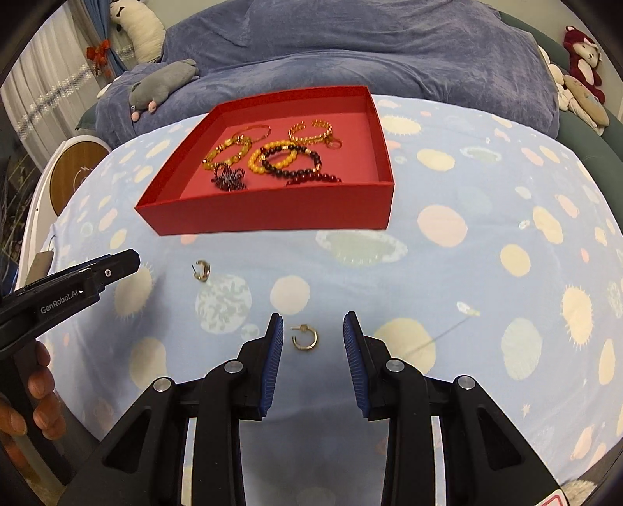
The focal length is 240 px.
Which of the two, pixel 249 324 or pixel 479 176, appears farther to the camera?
pixel 479 176

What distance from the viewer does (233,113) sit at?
1.080 ft

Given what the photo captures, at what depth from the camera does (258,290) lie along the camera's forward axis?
0.597ft

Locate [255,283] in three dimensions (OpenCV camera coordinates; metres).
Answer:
(-0.045, 0.017, 0.185)

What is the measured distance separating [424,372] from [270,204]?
16.2 cm

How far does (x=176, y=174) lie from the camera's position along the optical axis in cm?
25.0

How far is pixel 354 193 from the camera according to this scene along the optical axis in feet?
0.532

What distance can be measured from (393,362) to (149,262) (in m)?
0.248

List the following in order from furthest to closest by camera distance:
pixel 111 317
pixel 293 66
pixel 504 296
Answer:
pixel 293 66 → pixel 111 317 → pixel 504 296

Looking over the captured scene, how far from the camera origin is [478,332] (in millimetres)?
138

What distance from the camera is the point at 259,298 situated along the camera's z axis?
0.585 ft

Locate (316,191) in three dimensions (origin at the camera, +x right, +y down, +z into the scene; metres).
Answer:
(0.003, -0.049, 0.164)

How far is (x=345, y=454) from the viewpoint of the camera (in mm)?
112

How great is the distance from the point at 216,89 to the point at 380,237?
979 mm

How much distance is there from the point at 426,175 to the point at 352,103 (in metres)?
0.175

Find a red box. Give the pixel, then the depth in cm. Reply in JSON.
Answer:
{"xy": [273, 210], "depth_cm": 18.6}

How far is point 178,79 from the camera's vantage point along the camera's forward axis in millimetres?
815

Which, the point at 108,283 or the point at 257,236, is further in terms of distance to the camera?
the point at 257,236
